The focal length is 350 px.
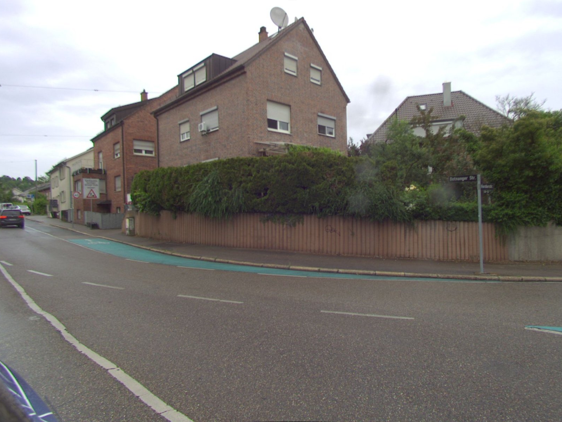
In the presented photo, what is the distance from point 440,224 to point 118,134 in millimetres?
27679

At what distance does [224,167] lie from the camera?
15645mm

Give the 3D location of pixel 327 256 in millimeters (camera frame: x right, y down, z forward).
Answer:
(1886, 1785, 14117)

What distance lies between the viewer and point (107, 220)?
28.7 metres

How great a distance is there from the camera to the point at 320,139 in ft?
72.1

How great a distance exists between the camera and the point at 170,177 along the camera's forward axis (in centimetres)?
1769

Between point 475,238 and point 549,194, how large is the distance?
338cm

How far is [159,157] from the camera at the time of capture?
25597mm

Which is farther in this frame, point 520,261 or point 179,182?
point 179,182

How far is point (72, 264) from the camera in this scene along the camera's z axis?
11.6 m

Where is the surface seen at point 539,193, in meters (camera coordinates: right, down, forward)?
(10.41, -0.70, 13.73)

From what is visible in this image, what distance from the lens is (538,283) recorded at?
927 cm

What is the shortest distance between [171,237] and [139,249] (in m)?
1.97

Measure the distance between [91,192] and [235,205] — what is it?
1938 centimetres

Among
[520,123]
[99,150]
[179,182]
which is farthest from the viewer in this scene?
[99,150]

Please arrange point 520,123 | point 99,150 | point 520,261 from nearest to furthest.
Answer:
point 520,123 → point 520,261 → point 99,150

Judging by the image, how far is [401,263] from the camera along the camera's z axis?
40.7 feet

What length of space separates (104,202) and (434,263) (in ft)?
102

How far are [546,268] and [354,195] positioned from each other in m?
7.14

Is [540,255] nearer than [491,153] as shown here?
No

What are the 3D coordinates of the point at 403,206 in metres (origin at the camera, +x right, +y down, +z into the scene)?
(5.00, -0.18, 14.05)

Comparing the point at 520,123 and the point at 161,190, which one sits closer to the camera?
the point at 520,123

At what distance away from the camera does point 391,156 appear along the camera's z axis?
15.9m
